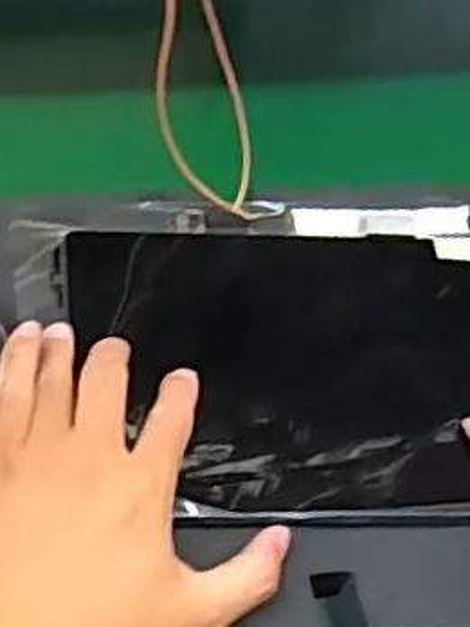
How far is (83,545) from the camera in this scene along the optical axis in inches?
14.96

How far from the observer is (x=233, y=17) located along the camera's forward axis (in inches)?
33.75

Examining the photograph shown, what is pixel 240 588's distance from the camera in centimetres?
41.1

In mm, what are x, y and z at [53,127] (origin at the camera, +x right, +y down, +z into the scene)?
(-152, -156, 828)

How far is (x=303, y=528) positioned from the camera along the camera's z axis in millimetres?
451

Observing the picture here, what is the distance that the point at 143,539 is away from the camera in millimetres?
388

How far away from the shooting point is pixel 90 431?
0.417m

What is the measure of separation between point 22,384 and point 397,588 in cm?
18.7

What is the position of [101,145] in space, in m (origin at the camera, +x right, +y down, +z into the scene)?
(-0.113, -0.141, 0.836)

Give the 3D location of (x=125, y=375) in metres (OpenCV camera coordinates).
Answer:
(-0.049, 0.028, 0.444)

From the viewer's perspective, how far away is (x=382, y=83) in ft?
2.592

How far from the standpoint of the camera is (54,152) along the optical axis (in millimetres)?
830

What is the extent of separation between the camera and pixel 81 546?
37.9 cm

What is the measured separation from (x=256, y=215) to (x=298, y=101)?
0.276m
